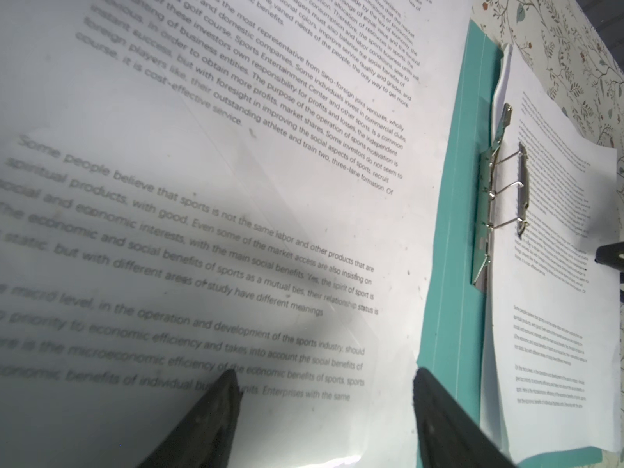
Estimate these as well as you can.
How much distance separates the camera from pixel [150, 78]?
Answer:
3.8 inches.
Pixel [273, 370] is how far from the camera?
Answer:
4.1 inches.
Which of the two, pixel [439, 184] or pixel [220, 374], is further from the camera?
Answer:
Pixel [439, 184].
Is distance camera to pixel [498, 206] smaller than 10 inches? Yes or no?
Answer:
Yes.
